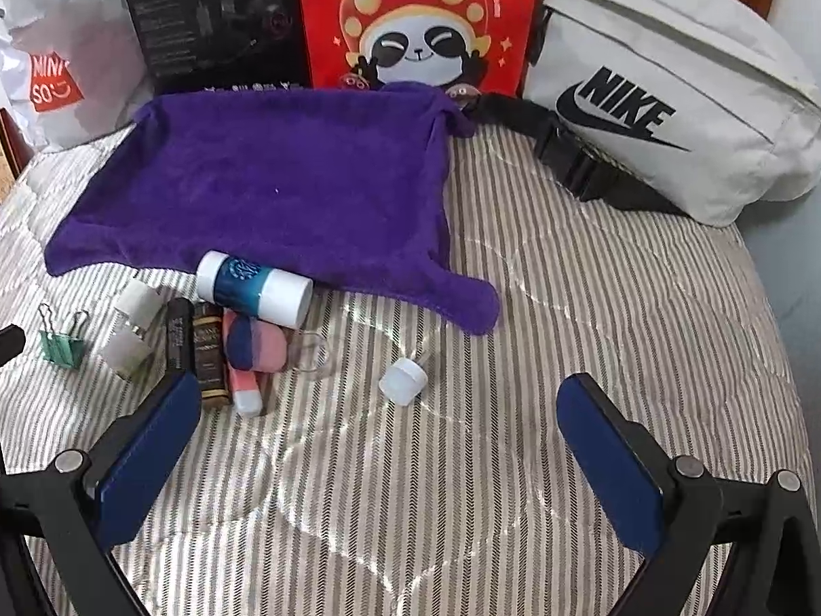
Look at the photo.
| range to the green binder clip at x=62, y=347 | 10.1 in |
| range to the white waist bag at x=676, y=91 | 10.9 in |
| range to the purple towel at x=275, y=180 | 14.5 in |
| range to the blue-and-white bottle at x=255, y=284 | 10.2 in |
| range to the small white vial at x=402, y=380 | 9.3 in |
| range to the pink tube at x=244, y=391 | 9.3 in |
